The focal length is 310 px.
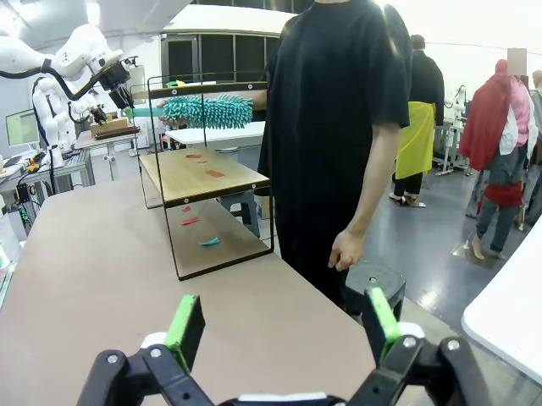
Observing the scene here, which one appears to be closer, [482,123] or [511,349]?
[511,349]

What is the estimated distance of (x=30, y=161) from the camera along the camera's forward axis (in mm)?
2124

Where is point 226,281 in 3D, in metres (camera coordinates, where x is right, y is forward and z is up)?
(-0.082, 0.555, -0.130)

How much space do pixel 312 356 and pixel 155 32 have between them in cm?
662.4

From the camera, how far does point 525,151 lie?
1.556 metres

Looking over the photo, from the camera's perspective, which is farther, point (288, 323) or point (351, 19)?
point (351, 19)

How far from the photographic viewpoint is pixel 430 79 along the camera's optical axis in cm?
238.1

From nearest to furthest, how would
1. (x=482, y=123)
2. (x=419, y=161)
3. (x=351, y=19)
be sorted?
(x=351, y=19) → (x=482, y=123) → (x=419, y=161)

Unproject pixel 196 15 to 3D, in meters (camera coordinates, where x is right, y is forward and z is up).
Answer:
(-1.519, 5.181, 4.010)

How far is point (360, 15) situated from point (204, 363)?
71.1cm

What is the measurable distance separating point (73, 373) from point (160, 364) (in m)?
0.398

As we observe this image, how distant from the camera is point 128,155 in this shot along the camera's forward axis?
15.627 ft

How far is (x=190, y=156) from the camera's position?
76.4 cm

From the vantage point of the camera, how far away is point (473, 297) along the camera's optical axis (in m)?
1.580

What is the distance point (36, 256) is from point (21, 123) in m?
3.259

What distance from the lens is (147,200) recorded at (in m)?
0.930

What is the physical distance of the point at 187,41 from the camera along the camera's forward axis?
5.325m

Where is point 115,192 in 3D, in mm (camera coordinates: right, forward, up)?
(-565, 1011, 71)

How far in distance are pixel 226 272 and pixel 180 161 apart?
0.317 meters

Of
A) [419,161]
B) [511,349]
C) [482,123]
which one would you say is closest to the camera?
[511,349]

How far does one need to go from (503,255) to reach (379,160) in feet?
6.998

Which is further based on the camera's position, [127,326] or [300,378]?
[127,326]

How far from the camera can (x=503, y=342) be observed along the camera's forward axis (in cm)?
35.3
